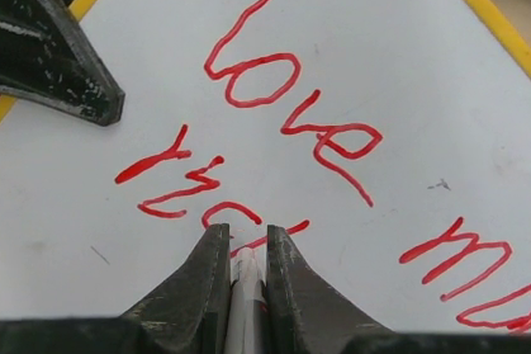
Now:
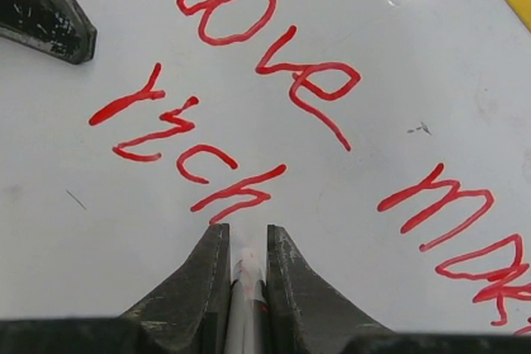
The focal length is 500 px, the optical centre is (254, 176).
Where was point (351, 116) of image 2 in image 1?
[373, 173]
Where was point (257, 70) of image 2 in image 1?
[282, 131]
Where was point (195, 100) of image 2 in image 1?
[221, 160]
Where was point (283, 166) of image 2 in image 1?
[306, 222]
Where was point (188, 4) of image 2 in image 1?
[215, 69]
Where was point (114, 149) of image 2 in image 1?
[139, 206]
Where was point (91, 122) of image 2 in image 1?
[117, 180]
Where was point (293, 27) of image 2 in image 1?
[317, 90]
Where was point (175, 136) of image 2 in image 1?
[200, 193]
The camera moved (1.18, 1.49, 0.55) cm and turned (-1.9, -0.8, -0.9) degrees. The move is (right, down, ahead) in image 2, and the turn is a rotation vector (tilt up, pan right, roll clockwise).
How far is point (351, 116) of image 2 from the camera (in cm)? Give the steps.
Same point in image 1: (373, 173)
Lens distortion: small
With the camera's turn undone = (373, 173) rotated by (1.9, 0.8, 0.9) degrees = (381, 158)
Disparity in y = 158 - 116 = 42 px
Pixels from centre = 158 - 176 = -18 px
Depth = (focal length · move down - pixels from centre · move ahead) / disparity = (500 · 1.49 - (-18) · 0.55) / 42 = (745 - (-9.9)) / 42 = 754.9 / 42 = 18.0 cm
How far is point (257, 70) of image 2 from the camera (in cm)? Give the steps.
Same point in image 1: (282, 131)
Lens distortion: small
With the camera's turn undone = (282, 131) rotated by (1.9, 0.8, 0.9) degrees = (290, 115)
Disparity in y = 115 - 70 = 45 px
Pixels from centre = 115 - 176 = -61 px
Depth = (focal length · move down - pixels from centre · move ahead) / disparity = (500 · 1.49 - (-61) · 0.55) / 45 = (745 - (-33.55)) / 45 = 778.55 / 45 = 17.3 cm
